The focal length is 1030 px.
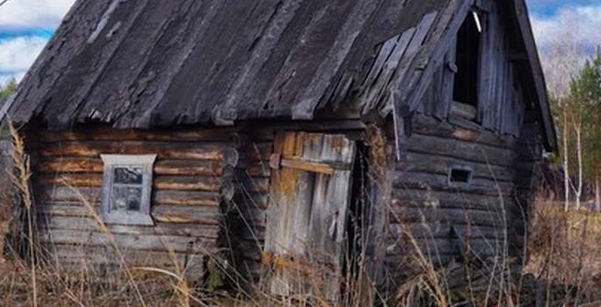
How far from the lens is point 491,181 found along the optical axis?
42.0 feet

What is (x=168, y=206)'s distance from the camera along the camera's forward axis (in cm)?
1148

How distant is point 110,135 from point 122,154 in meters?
0.29

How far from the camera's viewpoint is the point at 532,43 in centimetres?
1269

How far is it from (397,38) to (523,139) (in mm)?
3931

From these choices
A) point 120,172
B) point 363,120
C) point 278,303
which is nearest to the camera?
point 278,303

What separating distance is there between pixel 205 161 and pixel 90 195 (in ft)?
5.76

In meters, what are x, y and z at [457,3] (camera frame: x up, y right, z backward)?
(1.53, 1.59, -10.53)

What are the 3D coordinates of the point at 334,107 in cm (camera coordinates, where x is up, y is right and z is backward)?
(45, 33, -1007)

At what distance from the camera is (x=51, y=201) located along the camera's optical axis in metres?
12.5

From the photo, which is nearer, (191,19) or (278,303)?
(278,303)

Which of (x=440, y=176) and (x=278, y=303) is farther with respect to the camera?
(x=440, y=176)

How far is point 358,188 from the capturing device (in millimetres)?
10861

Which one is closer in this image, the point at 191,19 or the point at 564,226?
the point at 564,226

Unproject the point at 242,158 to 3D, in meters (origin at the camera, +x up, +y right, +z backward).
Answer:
(-0.06, -0.62, -10.98)

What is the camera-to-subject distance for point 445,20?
10390mm

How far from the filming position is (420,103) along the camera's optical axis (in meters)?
10.6

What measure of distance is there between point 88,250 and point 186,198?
1534mm

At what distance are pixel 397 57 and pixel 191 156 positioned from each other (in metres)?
2.66

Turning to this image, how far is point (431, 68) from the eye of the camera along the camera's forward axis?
33.6 ft

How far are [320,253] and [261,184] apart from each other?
1.68 meters

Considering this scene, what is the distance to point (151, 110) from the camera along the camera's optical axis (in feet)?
36.5

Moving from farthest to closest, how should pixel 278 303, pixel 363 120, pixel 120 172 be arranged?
pixel 120 172 > pixel 363 120 > pixel 278 303
